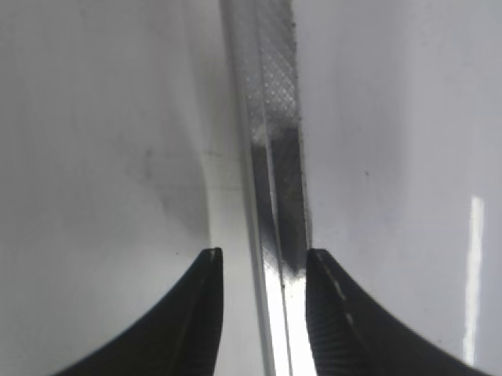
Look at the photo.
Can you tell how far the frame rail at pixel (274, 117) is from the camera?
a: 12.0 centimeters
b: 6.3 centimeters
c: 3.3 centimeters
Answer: a
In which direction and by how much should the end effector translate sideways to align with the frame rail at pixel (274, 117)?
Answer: right: 0.5 centimeters
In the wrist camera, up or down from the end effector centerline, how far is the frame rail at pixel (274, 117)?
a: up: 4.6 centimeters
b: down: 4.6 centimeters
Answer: a
